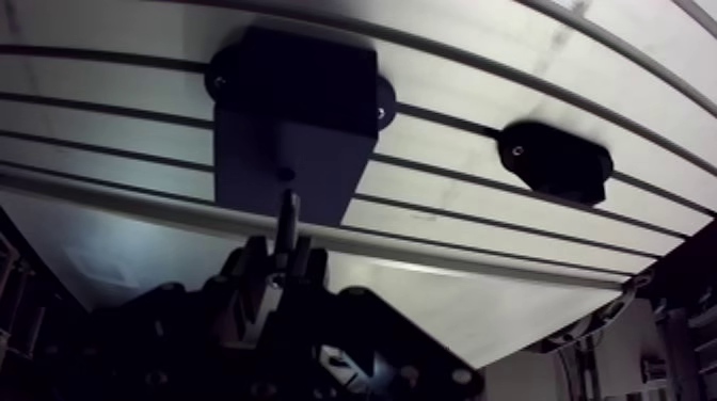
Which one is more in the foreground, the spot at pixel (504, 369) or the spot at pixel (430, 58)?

the spot at pixel (430, 58)

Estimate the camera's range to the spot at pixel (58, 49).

21.1 centimetres

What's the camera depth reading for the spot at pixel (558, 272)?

44.2 centimetres

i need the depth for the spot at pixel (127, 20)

19.6 centimetres

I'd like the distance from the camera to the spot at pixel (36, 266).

309.8 centimetres

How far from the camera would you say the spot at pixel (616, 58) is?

20.2 centimetres

